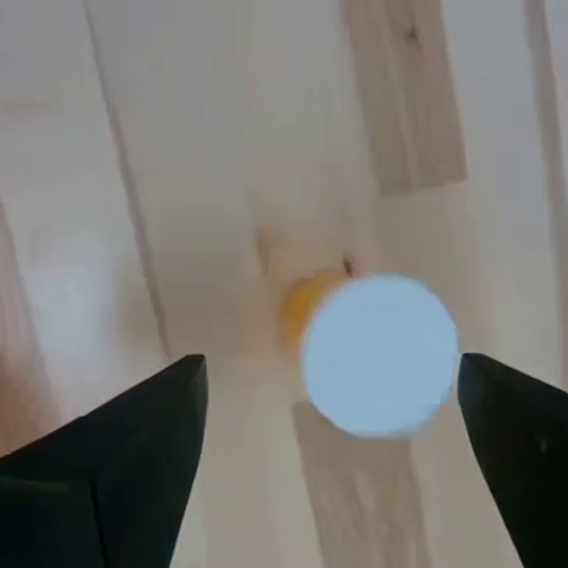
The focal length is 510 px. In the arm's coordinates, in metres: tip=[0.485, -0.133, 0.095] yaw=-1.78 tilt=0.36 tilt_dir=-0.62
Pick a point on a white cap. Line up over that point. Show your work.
White cap: pixel (382, 355)
Going straight down, the gripper lands at: (314, 357)
Offset right in the picture ≈ 0.018 m
Offset up in the picture ≈ 0.000 m
Picture right, in the arm's axes = (cos(yaw), sin(yaw)) = (cos(-1.78), sin(-1.78)) = (-0.208, -0.978)
Picture up, in the arm's axes = (-sin(yaw), cos(yaw)) = (0.978, -0.208)
Move = offset right × picture right + offset up × picture up = 0.018 × (-0.208, -0.978) + 0.000 × (0.978, -0.208) = (-0.004, -0.018) m
Goal = tip + move = (0.485, -0.133) + (-0.004, -0.018) = (0.481, -0.151) m
Distance to move = √((-0.004)² + (-0.018)²) = 0.018 m
Already lined up (within 0.02 m)? 0.018 < 0.02, so yes
